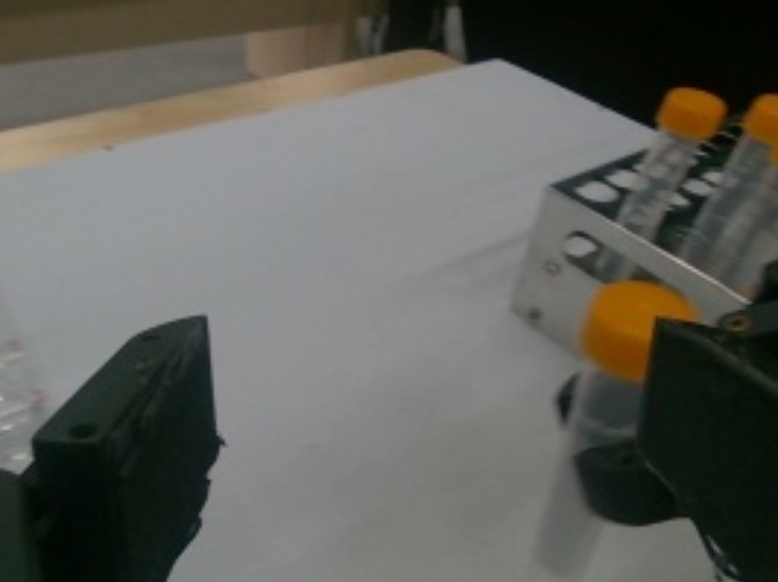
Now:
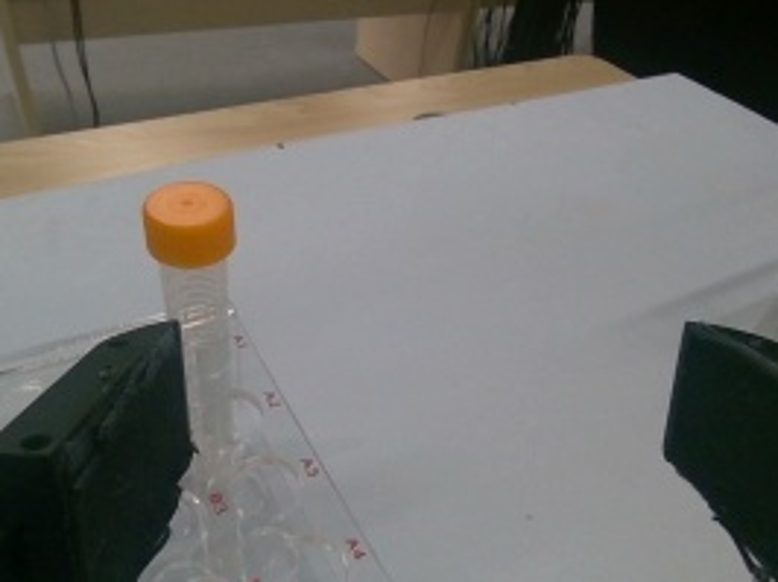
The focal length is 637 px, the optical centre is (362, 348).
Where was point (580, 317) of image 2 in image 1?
[382, 275]
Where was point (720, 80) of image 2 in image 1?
[575, 69]
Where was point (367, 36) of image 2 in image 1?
[255, 51]
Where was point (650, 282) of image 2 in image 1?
[451, 240]
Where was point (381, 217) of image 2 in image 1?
[202, 204]
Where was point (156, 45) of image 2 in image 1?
[40, 73]
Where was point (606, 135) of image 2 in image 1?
[427, 118]
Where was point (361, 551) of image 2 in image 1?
hidden
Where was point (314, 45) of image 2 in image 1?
[203, 63]
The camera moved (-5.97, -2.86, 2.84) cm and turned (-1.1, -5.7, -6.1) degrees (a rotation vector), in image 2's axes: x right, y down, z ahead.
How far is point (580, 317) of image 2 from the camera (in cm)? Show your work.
In image 1: (382, 275)
Lens distortion: small
Corrected for the turn = (382, 275) rotated by (1.1, 5.7, 6.1) degrees = (454, 268)
Disparity in x = 454 - 580 = -126 px
Pixels from centre = 454 - 362 = 92 px
Depth = (focal length * move right - pixels from centre * move ahead) / disparity = (637 * (-5.97) - 92 * 2.84) / (-126) = (-3802.89 - 261.28) / (-126) = -4064.17 / (-126) = 32.3 cm
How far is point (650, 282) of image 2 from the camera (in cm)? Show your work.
In image 1: (451, 240)
Lens distortion: small
Corrected for the turn = (451, 240) rotated by (1.1, 5.7, 6.1) degrees = (529, 239)
Disparity in x = 529 - 650 = -121 px
Pixels from centre = 529 - 362 = 167 px
Depth = (focal length * move right - pixels from centre * move ahead) / disparity = (637 * (-5.97) - 167 * 2.84) / (-121) = (-3802.89 - 474.28) / (-121) = -4277.17 / (-121) = 35.3 cm
